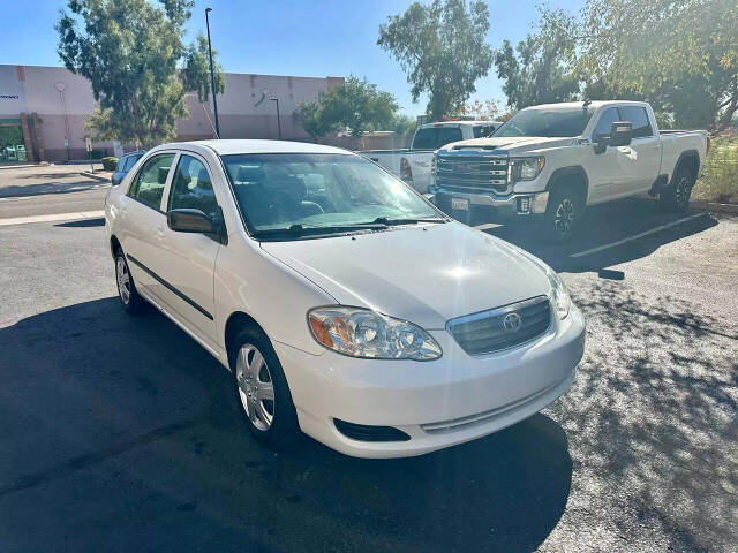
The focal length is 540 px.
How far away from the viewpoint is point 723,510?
8.50 ft

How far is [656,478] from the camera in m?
2.83

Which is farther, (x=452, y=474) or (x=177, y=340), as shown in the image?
(x=177, y=340)

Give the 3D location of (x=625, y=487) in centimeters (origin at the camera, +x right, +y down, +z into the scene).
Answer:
(131, 108, 276)

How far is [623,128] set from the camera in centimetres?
804

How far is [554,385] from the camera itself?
2953mm

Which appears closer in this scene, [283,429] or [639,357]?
[283,429]

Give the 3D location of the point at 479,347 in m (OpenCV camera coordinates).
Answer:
(0.54, 0.35, 2.63)

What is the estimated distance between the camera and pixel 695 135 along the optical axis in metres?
10.6

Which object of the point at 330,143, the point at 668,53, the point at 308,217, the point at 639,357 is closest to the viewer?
the point at 308,217

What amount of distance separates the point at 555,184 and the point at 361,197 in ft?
15.8

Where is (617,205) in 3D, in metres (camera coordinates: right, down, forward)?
(5.31, -1.51, 11.55)

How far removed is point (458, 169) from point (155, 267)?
5.36m

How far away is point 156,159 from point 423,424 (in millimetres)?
3561

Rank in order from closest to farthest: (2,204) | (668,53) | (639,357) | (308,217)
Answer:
(308,217), (639,357), (668,53), (2,204)

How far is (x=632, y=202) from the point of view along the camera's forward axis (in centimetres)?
1172

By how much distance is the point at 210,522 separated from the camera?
254cm

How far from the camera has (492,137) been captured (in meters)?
9.16

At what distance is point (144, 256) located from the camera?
4551 mm

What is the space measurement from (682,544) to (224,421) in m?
2.55

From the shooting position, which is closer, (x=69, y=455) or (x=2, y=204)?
(x=69, y=455)

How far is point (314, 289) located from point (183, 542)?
1.28m

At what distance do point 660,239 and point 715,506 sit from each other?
6726 mm
